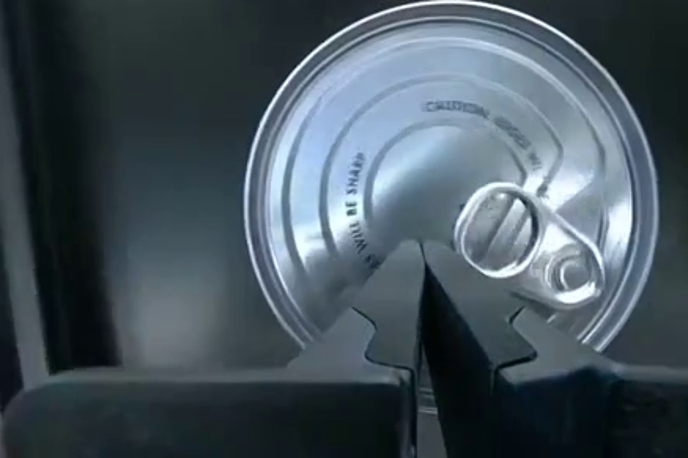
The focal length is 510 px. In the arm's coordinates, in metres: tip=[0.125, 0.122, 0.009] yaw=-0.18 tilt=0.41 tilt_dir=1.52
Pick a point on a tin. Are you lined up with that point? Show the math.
Tin: pixel (452, 175)
Going straight down, the gripper lands at: (422, 257)
Error right in the image ≈ 0.006 m
Error up in the image ≈ 0.020 m
Image right, in the arm's axes = (cos(yaw), sin(yaw)) = (cos(-0.18), sin(-0.18)) = (0.984, -0.179)
Image up, in the arm's axes = (-sin(yaw), cos(yaw)) = (0.179, 0.984)
Move = error right × image right + error up × image up = 0.006 × (0.984, -0.179) + 0.020 × (0.179, 0.984) = (0.009, 0.019) m
Target = tip + move = (0.125, 0.122) + (0.009, 0.019) = (0.134, 0.141) m
Length of the move = √(0.009² + 0.019²) = 0.021 m
Lined up (within 0.02 m)? 0.021 ≥ 0.02, so no
